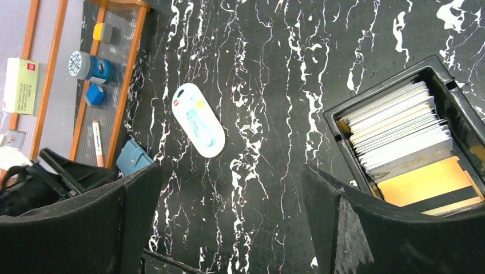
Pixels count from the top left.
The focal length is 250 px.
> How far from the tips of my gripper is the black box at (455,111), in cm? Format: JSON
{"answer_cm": 23}
